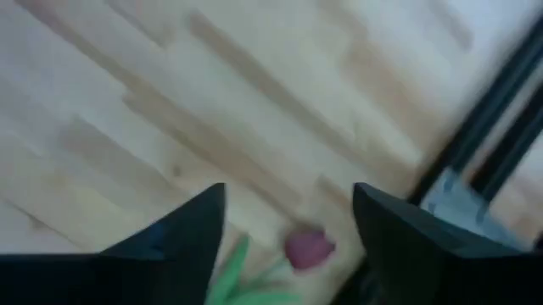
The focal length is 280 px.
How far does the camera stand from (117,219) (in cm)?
24.5

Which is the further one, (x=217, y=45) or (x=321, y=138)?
(x=321, y=138)

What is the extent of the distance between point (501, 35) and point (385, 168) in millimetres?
209

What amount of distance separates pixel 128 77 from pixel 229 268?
0.647 feet

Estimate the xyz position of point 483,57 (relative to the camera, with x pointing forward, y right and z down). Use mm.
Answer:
(313, 245, -107)

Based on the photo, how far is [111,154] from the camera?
0.24 m

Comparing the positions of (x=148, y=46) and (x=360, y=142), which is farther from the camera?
(x=360, y=142)

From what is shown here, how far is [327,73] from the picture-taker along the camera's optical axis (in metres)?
0.28

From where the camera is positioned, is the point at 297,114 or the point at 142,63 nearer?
the point at 142,63

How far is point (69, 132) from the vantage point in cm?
23.1

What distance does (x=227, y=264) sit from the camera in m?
0.27

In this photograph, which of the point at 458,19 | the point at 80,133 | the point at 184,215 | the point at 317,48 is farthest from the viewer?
the point at 458,19

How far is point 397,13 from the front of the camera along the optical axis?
0.942 feet

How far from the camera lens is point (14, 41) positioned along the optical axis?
21.8 cm

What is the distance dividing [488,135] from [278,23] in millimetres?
264

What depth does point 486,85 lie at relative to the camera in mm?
315

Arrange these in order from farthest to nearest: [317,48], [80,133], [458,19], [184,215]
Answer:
[458,19], [317,48], [80,133], [184,215]

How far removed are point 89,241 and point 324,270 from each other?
22.9cm

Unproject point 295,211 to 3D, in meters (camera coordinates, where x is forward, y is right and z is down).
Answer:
(0.281, 0.026, 0.062)

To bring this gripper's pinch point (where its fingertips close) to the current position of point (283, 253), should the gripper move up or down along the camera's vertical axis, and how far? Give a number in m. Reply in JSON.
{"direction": "down", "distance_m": 0.086}

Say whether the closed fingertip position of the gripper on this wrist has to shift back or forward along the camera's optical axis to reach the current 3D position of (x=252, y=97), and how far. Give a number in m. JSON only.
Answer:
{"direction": "forward", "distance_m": 0.153}

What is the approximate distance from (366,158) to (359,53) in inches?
4.27

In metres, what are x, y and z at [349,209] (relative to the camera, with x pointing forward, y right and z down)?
(0.293, 0.084, 0.063)

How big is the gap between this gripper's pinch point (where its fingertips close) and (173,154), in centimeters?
17.3

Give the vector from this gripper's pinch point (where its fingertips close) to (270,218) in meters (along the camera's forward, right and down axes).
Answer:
(0.167, -0.010, 0.049)

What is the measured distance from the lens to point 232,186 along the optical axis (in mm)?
265

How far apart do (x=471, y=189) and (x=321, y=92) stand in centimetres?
20.5
